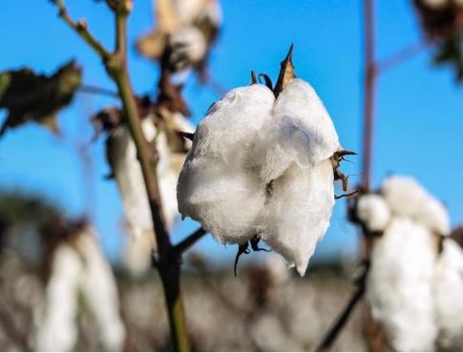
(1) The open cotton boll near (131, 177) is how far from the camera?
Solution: 62.4 cm
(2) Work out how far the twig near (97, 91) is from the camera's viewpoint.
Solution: 59.9 cm
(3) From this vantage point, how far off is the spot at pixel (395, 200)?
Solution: 64.5 cm
